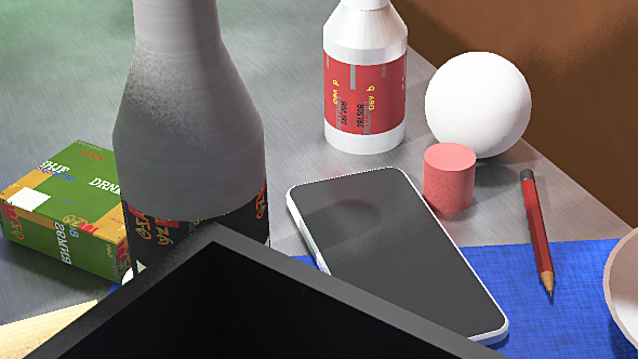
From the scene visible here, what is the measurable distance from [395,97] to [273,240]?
126mm

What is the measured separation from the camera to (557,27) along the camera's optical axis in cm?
118.6

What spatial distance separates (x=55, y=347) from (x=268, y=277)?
0.255 feet

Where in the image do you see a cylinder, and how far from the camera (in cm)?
(448, 176), 57.5 cm

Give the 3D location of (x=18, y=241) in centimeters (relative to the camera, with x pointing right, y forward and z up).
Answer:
(-16.7, 57.0, -3.5)

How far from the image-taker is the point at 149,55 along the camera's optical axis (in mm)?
372

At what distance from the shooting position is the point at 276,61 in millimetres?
749

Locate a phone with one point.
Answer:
(395,250)

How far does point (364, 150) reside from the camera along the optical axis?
64.1cm

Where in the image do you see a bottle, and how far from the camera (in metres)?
(364, 67), 0.607 metres

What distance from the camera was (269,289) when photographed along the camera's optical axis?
1.209 ft

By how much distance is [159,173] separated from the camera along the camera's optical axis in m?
0.38

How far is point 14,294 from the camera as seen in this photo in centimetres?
53.8

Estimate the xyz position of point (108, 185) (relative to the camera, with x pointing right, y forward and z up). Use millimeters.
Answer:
(-117, 566, -3)

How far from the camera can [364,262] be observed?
53.9 centimetres

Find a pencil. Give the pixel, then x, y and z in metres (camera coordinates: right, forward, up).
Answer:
(537, 229), at (0.123, 0.559, -0.028)
